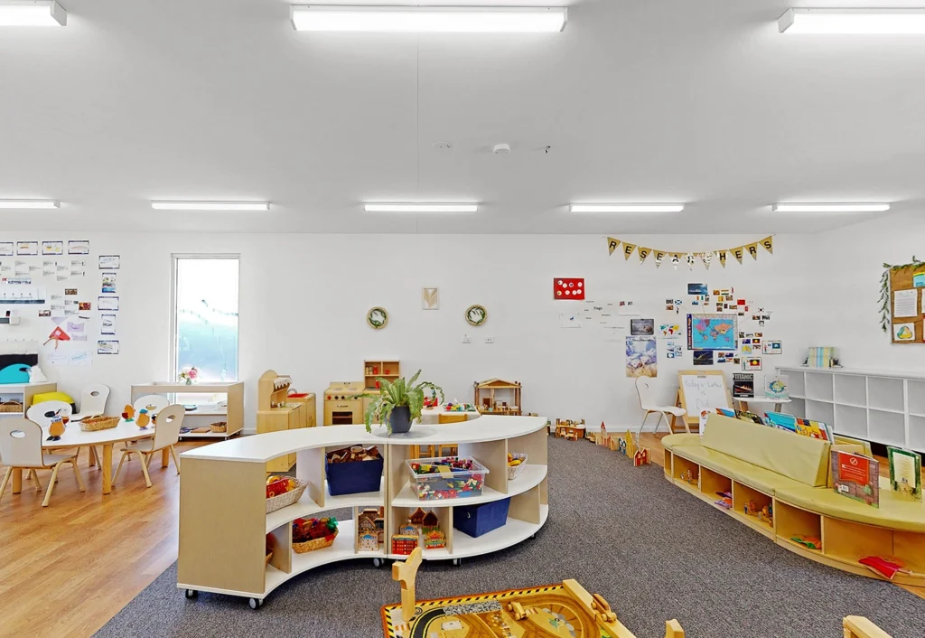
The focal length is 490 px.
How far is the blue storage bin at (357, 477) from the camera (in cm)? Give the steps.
Opposite edges: (326, 479), (382, 475)
Actual size ~ 35.2 cm
Size in the image = sqrt((382 - 326)**2 + (479 - 475)**2) = 56 px
Depth = focal length * actual size / size in the image = 490 * 35.2 / 56 = 308.0 cm
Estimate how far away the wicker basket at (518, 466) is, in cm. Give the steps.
Opposite edges: (512, 452), (512, 480)
Actual size ~ 18.8 cm
Size in the image = 480 - 452 = 28 px
Depth = focal length * actual size / size in the image = 490 * 18.8 / 28 = 329.0 cm
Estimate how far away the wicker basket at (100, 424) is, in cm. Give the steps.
Opposite edges: (80, 425), (119, 421)
Actual size ~ 38.2 cm
Size in the image = sqrt((119 - 80)**2 + (425 - 421)**2) = 39 px
Depth = focal length * actual size / size in the image = 490 * 38.2 / 39 = 479.9 cm
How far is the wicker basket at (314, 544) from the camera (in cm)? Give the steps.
Opposite edges: (292, 547), (336, 537)
Actual size ~ 27.7 cm
Size in the image = sqrt((336 - 292)**2 + (547 - 537)**2) = 45 px
Depth = focal length * actual size / size in the image = 490 * 27.7 / 45 = 301.6 cm
